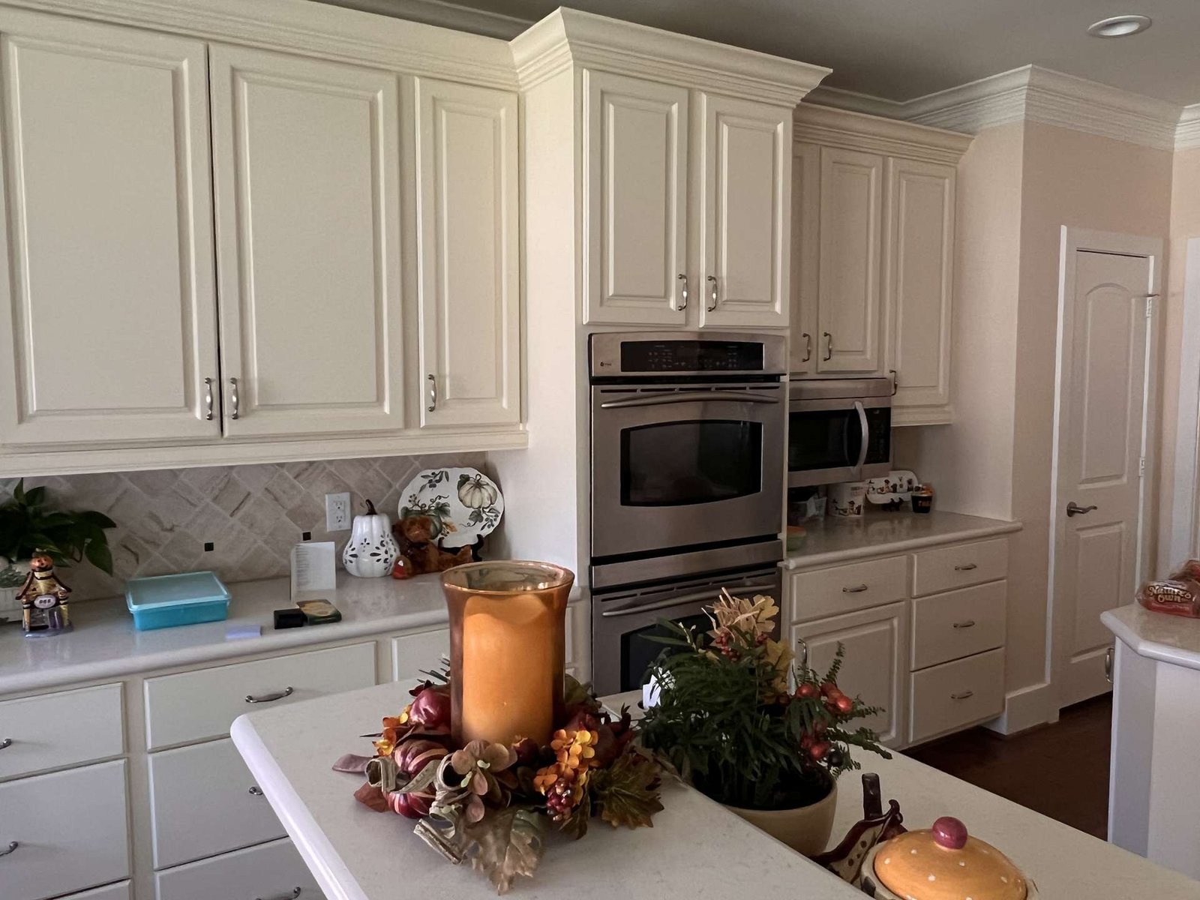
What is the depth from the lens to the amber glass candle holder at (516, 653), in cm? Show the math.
Edge pixels: (508, 560), (508, 745)
Real span parallel to the image plane ≈ 18.7 cm
Span in pixels = 745 - 560 = 185 px
Focal length ≈ 920 px
Distance from the camera = focal length × real span / span in pixels = 920 × 18.7 / 185 = 93.0 cm
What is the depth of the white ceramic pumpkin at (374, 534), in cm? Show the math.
Edge pixels: (368, 499), (368, 578)
Real span parallel to the image plane ≈ 23.3 cm
Span in pixels = 578 - 499 = 79 px
Distance from the camera = focal length × real span / span in pixels = 920 × 23.3 / 79 = 271.3 cm
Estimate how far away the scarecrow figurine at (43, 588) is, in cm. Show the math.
Edge pixels: (42, 553), (42, 631)
Real span parallel to the image plane ≈ 18.0 cm
Span in pixels = 631 - 553 = 78 px
Distance from the camera = focal length × real span / span in pixels = 920 × 18.0 / 78 = 212.3 cm
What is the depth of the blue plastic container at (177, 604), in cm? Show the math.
Edge pixels: (126, 606), (229, 594)
Real span parallel to the image plane ≈ 25.4 cm
Span in pixels = √((229 - 126)² + (606 - 594)²) = 104 px
Distance from the camera = focal length × real span / span in pixels = 920 × 25.4 / 104 = 224.7 cm
